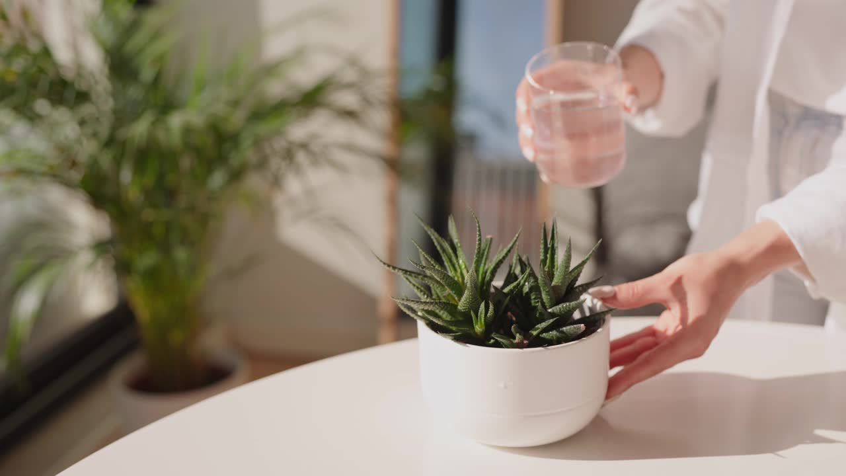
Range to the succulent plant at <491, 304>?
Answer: 846 millimetres from the camera.
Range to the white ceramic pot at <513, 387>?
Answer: 849 millimetres from the camera.
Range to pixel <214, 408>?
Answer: 974 millimetres from the camera.
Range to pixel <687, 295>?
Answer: 955 millimetres from the camera.
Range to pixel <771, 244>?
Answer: 986 millimetres from the camera.
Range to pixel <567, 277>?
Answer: 881 millimetres from the camera.
